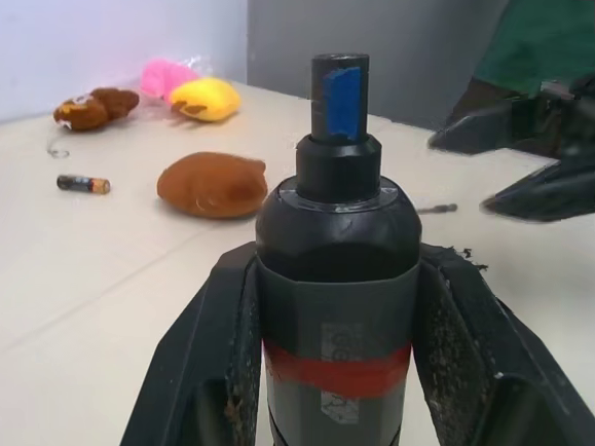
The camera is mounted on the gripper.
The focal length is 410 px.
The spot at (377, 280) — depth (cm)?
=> Around 7.4 centimetres.
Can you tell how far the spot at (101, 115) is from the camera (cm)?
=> I'd say 53.7 centimetres.
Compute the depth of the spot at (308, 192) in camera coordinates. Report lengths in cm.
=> Roughly 7.8 centimetres.
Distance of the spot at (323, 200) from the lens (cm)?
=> It's 7.6 centimetres away.
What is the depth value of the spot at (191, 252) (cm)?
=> Somewhere near 32.9 centimetres.
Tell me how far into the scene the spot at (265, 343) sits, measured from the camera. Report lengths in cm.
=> Close to 8.9 centimetres.
